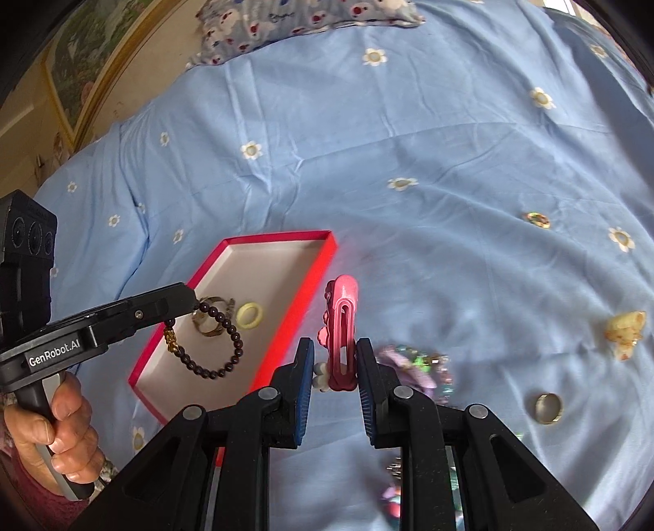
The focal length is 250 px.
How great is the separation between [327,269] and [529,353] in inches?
9.19

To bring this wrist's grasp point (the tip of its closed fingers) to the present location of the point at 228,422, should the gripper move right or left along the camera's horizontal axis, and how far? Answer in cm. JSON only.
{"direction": "left", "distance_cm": 3.5}

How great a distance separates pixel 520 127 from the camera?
0.274 metres

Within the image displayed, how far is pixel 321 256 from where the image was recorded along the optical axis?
11.20 inches

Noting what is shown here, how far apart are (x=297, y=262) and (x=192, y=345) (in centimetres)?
18.2

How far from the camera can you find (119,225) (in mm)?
626

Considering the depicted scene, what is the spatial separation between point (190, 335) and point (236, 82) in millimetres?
542

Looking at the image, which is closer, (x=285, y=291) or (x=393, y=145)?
(x=285, y=291)

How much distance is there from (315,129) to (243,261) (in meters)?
0.296

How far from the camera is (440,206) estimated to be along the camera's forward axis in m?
0.283

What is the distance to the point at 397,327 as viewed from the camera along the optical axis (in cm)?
21.2

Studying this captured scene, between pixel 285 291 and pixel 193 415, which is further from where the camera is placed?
pixel 285 291

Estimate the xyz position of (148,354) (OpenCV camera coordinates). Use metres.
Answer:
(-0.262, 0.106, 0.276)

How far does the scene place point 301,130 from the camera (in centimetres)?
44.5

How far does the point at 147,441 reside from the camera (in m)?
0.200

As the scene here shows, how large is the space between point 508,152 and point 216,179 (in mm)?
607

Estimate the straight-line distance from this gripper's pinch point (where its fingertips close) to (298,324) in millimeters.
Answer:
127

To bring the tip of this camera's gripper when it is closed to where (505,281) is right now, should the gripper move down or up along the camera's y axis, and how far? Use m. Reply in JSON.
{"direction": "up", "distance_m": 0.035}

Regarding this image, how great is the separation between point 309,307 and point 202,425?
21.0 cm

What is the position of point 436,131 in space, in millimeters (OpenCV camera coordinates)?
(178, -254, 348)

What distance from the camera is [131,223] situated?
65.2 centimetres

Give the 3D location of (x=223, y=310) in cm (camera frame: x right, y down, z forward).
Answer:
(-14.6, 4.1, 31.2)

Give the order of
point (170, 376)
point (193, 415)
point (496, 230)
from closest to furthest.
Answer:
point (193, 415) → point (496, 230) → point (170, 376)

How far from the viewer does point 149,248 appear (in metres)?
0.679

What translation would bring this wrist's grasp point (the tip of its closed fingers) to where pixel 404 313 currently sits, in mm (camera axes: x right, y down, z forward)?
(63, -7, 89)

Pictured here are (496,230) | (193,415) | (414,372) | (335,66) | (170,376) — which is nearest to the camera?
(193,415)

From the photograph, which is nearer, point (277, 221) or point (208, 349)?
point (208, 349)
